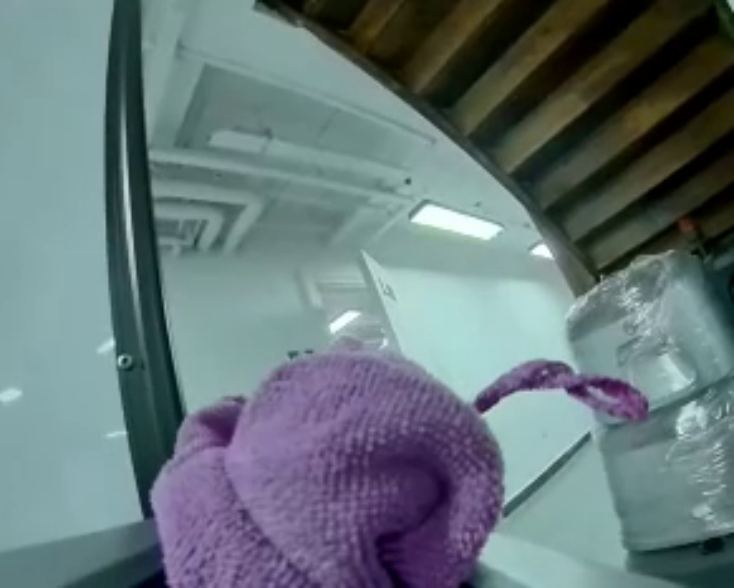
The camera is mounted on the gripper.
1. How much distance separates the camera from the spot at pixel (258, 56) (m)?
Roughly 1.354 m.
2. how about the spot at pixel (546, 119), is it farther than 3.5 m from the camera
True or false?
False.
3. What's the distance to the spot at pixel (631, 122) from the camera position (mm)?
Roughly 1475 mm.
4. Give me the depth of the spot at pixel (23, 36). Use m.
Roughly 0.178 m.
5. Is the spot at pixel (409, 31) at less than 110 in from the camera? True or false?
True.
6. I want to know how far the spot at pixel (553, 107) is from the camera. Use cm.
Roughly 151.4 cm.
